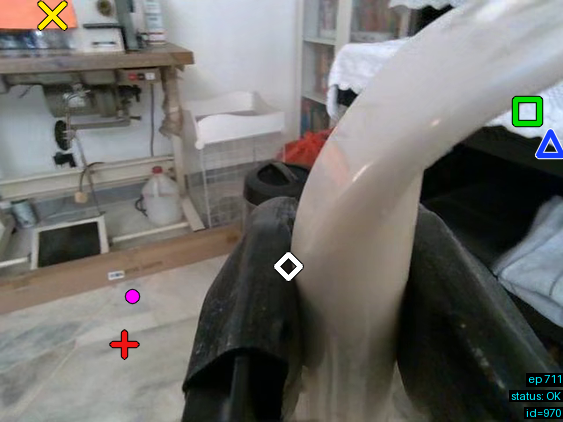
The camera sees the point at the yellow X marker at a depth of 1.05 metres.
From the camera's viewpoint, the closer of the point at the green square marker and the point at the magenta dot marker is the point at the green square marker.
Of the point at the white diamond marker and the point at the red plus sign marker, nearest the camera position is the point at the white diamond marker.
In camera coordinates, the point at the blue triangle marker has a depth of 0.59 metres.
